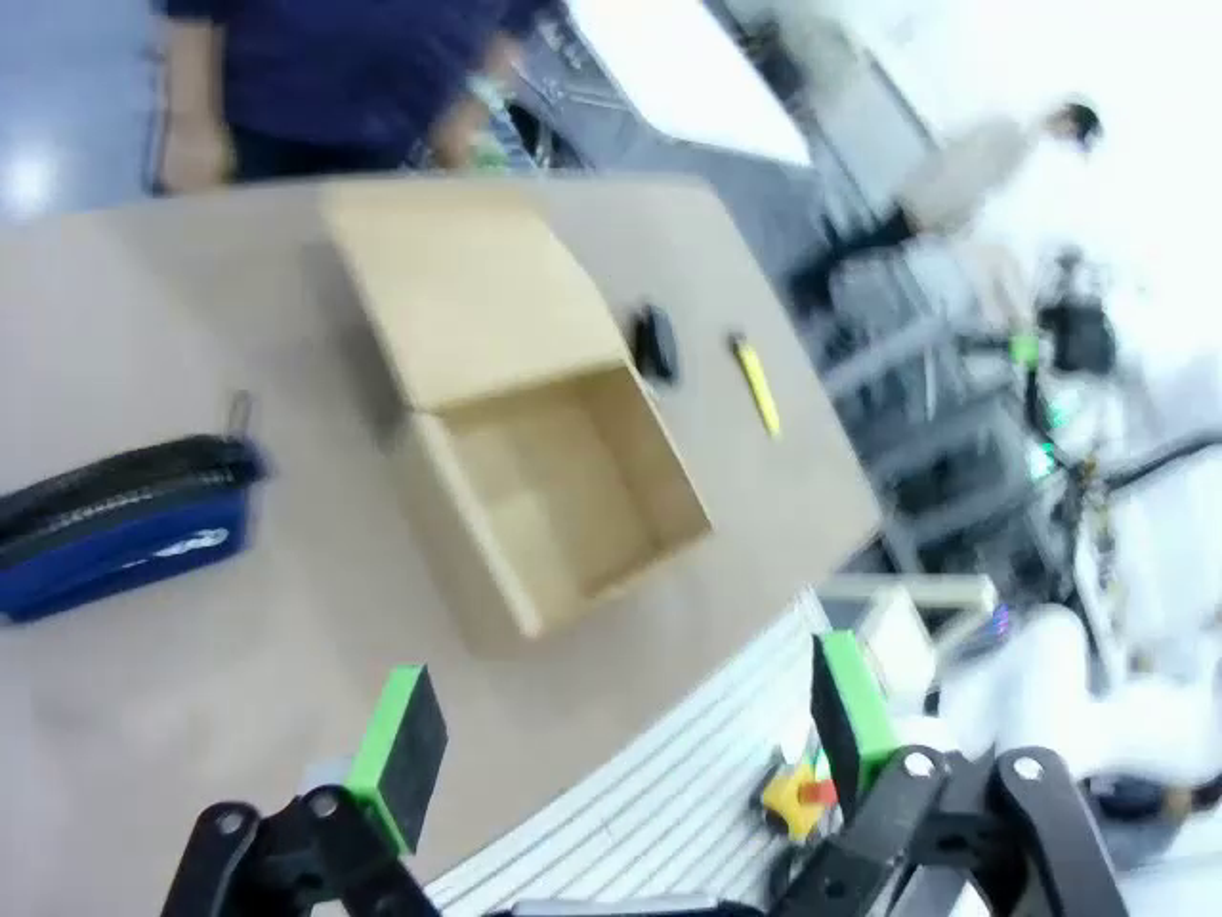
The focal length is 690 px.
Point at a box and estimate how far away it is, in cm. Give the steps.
Location: (548, 491)
Edges: (395, 181), (598, 601)
Span in pixels = √((598 − 395)² + (601 − 181)²) = 466 px
Physical span ≈ 41.9 cm
Depth = focal length × physical span / span in pixels = 690 × 41.9 / 466 = 62.0 cm
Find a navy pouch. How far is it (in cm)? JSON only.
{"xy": [138, 516], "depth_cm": 33.3}
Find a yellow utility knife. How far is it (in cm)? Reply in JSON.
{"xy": [745, 352], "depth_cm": 91.5}
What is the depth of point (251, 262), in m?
0.526
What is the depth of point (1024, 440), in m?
2.105
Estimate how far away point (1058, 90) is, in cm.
274.0
